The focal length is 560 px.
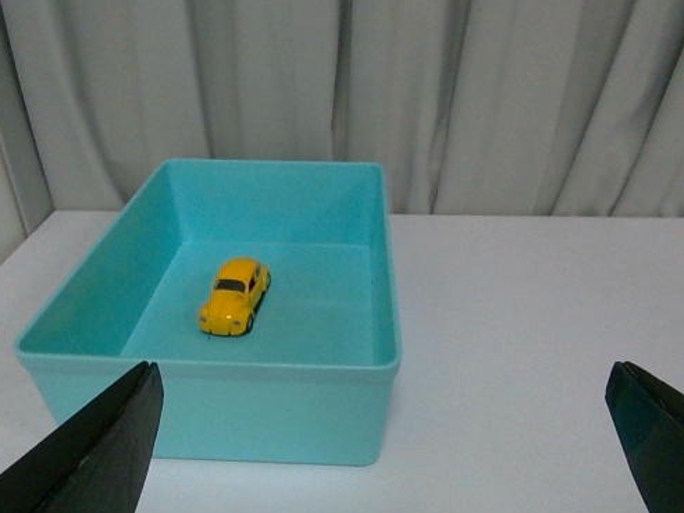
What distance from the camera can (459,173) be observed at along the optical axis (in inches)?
25.24

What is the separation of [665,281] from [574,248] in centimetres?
10.1

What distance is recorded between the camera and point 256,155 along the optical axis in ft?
2.039

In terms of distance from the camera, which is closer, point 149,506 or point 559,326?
point 149,506

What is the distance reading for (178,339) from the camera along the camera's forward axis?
487 mm

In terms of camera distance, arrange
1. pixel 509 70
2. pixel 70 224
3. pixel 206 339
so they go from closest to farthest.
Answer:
pixel 206 339 → pixel 509 70 → pixel 70 224

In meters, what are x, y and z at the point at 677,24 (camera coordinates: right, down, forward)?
(0.337, -0.234, 0.560)

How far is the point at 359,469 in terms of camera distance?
386 millimetres

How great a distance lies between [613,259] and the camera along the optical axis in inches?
25.43

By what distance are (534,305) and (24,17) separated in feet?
1.926

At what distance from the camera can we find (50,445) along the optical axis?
0.075m

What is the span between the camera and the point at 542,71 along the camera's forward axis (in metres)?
0.577

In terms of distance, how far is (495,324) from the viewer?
53.0cm

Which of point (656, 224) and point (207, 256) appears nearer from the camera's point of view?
point (207, 256)

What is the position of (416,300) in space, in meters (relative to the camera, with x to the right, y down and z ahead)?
(0.075, 0.045, 0.563)

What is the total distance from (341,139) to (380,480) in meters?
0.374

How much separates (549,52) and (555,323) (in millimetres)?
274

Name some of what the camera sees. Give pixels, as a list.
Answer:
- teal bin (216,402)
